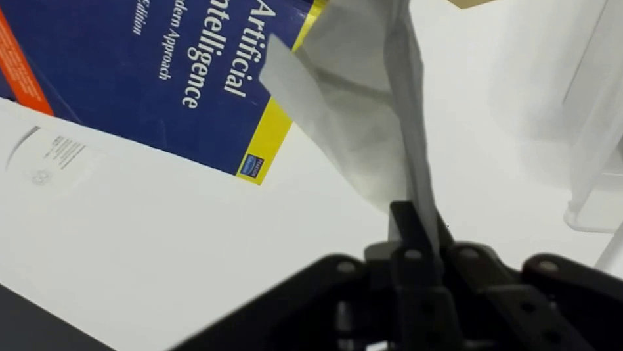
depth check: the tissue at 352,106 beyond the spot at 520,317? (Y/N)

Y

Would you say the spot at 224,236 or the spot at 367,130 is farther from the camera?

the spot at 224,236

Tell me the distance between the camera and the spot at 153,336.

0.782 m

The spot at 195,220 — depth?

0.552 m

